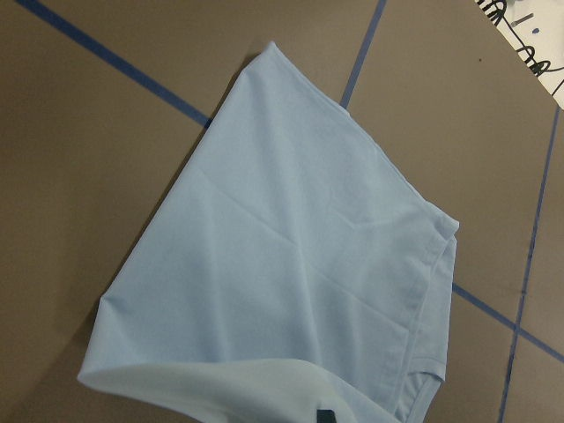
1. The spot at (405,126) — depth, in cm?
48.8
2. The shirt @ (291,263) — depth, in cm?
36.2
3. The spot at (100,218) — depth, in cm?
28.7
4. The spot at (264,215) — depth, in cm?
35.8
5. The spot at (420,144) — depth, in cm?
49.6
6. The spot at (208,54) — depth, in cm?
36.1
